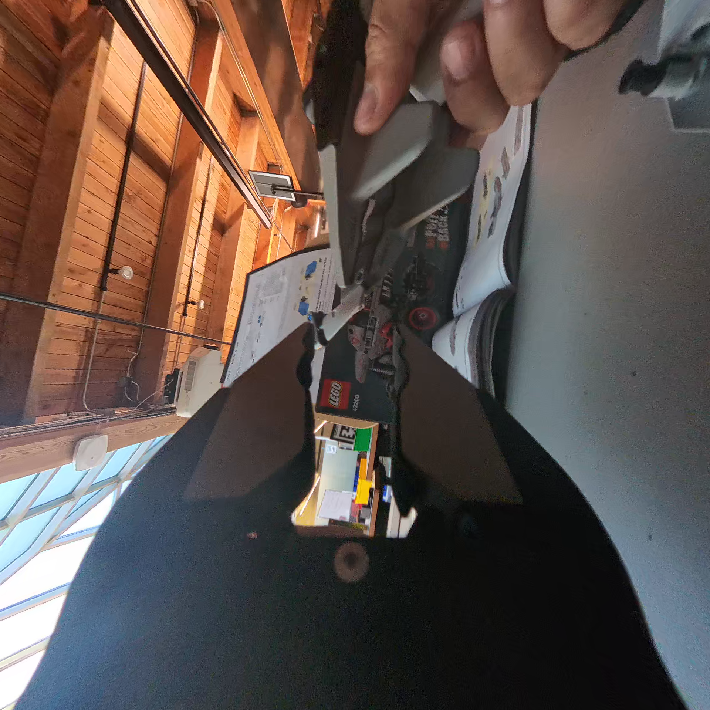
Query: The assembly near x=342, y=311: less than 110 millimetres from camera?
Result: no
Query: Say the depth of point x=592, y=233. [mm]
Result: 128 millimetres
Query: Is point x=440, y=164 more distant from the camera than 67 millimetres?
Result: yes
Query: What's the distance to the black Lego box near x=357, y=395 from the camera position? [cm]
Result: 32.0 centimetres
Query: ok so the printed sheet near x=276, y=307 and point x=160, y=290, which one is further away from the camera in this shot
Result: point x=160, y=290
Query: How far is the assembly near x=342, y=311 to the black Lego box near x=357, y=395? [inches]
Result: 7.1 inches
